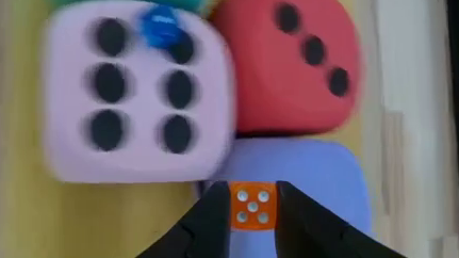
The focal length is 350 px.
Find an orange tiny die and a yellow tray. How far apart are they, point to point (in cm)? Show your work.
Orange tiny die: pixel (252, 194), depth ≈ 10.2 cm
Yellow tray: pixel (70, 224), depth ≈ 20.7 cm
Difference in the image plane ≈ 10.5 cm
Depth difference = 20.7 - 10.2 = 10.5 cm
Distance = √(difference in the image plane² + depth difference²) = √(10.5² + 10.5²) = 14.8 cm
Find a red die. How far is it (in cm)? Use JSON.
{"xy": [283, 22], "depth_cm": 17.9}
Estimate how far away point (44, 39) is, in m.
0.21
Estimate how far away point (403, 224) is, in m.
0.31
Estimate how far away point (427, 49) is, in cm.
34.3
